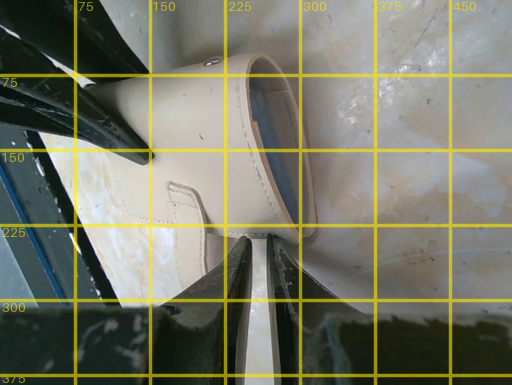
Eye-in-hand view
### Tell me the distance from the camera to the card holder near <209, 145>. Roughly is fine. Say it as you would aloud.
One hundred twenty-one millimetres

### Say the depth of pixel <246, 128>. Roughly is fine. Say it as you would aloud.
One hundred eight millimetres

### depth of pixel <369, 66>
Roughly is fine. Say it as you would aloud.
One hundred ten millimetres

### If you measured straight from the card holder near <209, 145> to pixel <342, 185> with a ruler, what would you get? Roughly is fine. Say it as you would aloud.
Forty-nine millimetres

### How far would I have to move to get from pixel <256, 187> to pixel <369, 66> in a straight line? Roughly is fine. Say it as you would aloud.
Fifty-four millimetres

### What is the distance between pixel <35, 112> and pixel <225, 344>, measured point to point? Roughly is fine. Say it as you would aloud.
One hundred twenty-five millimetres

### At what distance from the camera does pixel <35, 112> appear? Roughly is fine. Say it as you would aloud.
One hundred forty-four millimetres

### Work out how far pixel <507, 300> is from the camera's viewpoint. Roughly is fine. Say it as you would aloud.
One hundred two millimetres

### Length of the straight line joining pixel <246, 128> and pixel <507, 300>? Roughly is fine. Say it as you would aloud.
Ninety-six millimetres

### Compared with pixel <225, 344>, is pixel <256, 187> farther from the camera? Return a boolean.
True

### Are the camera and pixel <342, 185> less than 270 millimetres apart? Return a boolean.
True

